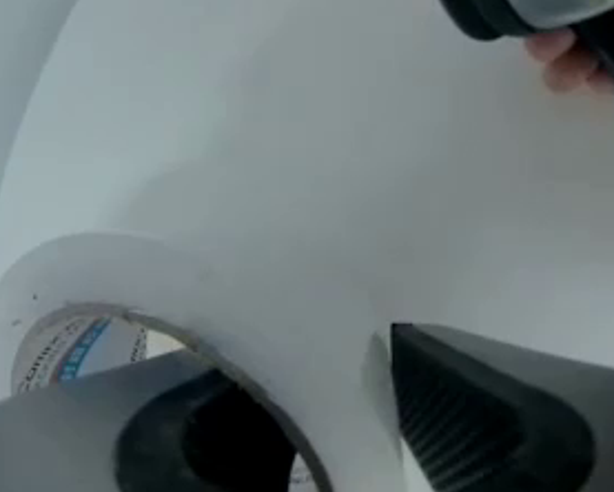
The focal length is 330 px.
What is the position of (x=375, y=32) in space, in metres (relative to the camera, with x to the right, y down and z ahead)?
(0.041, -0.130, 0.173)

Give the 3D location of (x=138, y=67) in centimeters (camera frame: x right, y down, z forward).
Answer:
(-12.5, -12.1, 20.6)

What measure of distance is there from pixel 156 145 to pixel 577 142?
0.836ft

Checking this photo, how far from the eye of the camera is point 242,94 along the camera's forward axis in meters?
0.188

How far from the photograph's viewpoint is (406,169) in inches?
6.56

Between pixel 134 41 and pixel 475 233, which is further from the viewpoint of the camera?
pixel 134 41

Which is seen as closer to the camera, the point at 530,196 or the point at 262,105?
the point at 530,196

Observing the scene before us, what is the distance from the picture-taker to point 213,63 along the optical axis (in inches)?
7.62

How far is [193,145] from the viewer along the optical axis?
0.630 feet

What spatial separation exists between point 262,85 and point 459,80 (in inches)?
4.69

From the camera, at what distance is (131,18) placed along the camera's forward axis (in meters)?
0.212

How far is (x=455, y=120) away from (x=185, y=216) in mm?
163

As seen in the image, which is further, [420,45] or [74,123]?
[74,123]

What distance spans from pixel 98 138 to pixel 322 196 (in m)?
0.164

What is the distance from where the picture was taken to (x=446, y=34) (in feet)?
0.539

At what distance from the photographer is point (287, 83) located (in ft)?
0.599

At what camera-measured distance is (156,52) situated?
0.204 meters

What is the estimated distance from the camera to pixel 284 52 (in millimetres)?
184

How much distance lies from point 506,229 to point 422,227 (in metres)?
0.044

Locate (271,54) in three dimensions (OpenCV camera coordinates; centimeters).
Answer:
(-2.5, -11.9, 18.6)
